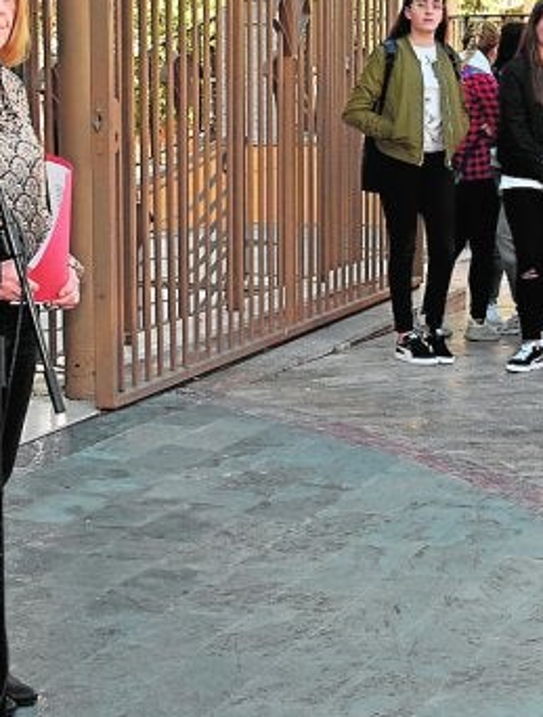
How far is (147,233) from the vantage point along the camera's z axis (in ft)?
30.0

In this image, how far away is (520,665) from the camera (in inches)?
219

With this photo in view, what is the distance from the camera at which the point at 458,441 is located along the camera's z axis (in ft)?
27.9

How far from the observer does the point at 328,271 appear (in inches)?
451

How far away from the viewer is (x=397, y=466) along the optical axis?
7.98m

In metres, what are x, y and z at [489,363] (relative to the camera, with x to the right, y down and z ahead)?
(1.12, 0.03, 10.38)

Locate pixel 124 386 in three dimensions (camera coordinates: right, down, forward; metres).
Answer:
(-0.66, 0.13, 9.04)

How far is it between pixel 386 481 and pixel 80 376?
5.79 feet

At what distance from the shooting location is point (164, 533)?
6.90m

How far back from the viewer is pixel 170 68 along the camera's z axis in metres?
9.31

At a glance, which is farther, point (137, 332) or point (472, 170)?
point (472, 170)

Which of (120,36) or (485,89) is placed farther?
(485,89)

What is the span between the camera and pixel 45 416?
871cm

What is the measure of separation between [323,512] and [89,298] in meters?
2.00

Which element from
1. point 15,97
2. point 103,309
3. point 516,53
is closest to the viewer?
point 15,97

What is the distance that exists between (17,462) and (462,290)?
18.8ft

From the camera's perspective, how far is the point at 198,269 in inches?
382

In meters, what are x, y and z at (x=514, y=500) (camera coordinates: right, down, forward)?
(0.90, 0.52, 7.45)

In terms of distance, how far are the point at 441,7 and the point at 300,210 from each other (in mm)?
1387

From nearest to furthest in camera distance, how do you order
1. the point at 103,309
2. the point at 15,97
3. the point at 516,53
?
the point at 15,97
the point at 103,309
the point at 516,53

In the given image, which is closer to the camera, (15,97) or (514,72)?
(15,97)

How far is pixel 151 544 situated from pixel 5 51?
2.31 meters

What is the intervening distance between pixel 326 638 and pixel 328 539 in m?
1.09
